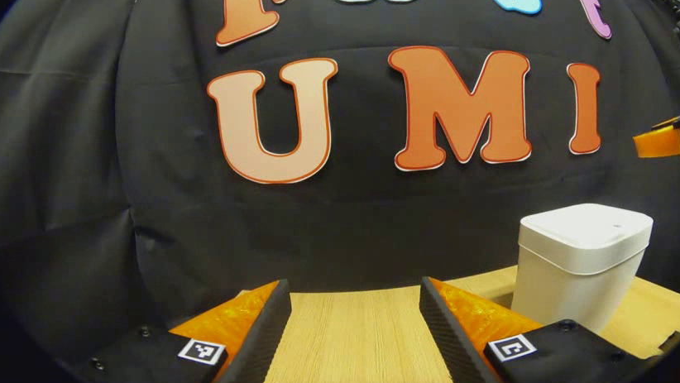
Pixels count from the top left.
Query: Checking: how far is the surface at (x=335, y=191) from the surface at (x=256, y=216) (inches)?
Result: 8.5
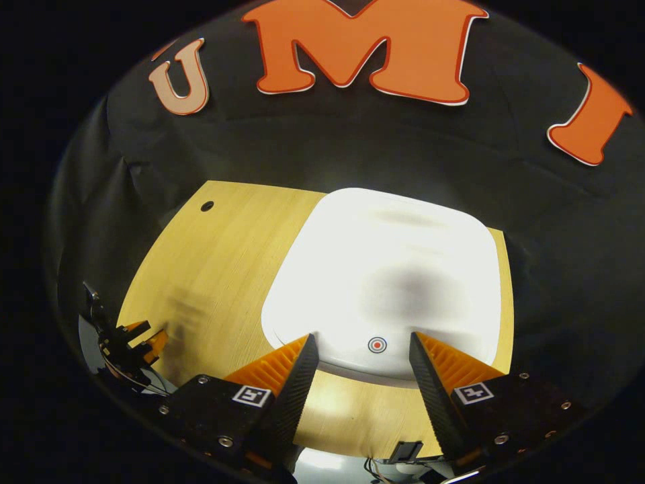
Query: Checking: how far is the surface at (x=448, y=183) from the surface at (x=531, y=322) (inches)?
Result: 25.2
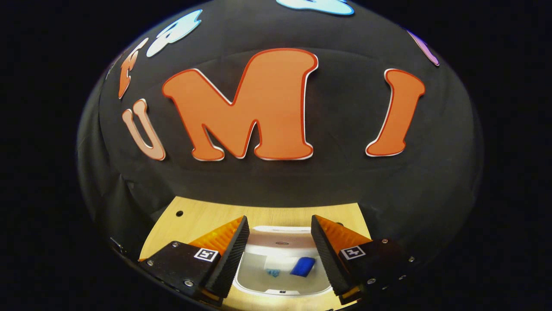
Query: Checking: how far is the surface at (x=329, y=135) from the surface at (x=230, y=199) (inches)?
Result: 18.3
